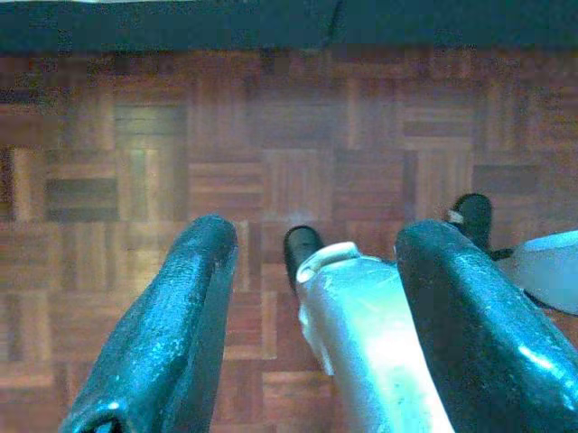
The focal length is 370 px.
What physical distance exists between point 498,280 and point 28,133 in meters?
0.766

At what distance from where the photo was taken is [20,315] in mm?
646

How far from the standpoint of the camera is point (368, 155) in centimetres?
64.6

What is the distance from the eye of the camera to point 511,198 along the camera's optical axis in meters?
0.658

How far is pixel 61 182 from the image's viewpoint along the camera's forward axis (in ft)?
2.079

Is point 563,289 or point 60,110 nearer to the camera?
point 563,289

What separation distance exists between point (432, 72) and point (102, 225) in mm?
647

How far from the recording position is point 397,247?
0.340 feet

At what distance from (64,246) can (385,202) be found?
57.8cm

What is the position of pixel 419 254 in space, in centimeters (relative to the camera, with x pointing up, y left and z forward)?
(-0.9, -3.1, 8.9)

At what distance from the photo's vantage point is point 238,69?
2.045 feet

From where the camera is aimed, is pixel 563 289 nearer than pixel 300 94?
Yes

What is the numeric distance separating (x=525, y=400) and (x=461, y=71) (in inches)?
27.85

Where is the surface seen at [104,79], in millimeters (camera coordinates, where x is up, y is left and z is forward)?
(240, 323, 620)

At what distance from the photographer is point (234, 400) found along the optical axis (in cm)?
66.8

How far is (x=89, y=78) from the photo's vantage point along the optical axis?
0.618 meters

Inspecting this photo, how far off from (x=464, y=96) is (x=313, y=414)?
25.32 inches

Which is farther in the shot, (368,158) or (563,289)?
(368,158)

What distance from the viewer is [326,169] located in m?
0.645

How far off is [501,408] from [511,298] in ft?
0.059

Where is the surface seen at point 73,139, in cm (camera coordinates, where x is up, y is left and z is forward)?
(13.9, 38.0, 62.9)
